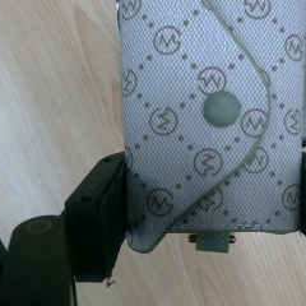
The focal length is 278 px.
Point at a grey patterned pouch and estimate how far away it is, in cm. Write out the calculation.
Location: (212, 120)
Edges: (125, 126), (300, 126)
Apparent span = 300 - 125 = 175 px
Actual span ≈ 5.3 cm
Depth = focal length * actual span / apparent span = 278 * 5.3 / 175 = 8.4 cm
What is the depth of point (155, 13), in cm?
7.8
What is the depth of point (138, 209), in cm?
8.6
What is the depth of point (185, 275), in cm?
24.0
